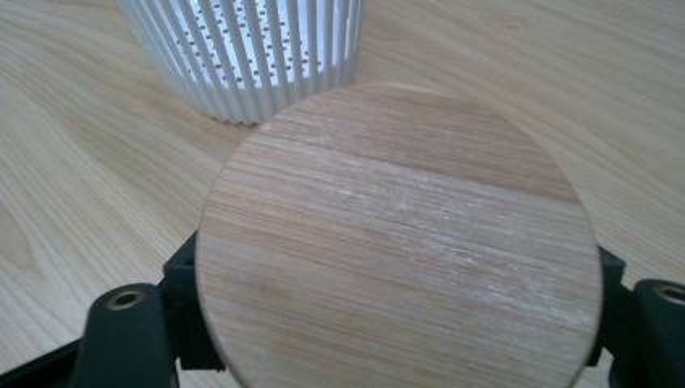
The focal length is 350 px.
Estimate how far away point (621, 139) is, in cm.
19.9
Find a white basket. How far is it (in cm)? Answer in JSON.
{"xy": [281, 57], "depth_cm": 15.1}
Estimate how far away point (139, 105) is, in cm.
20.3
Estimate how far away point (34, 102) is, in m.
0.203
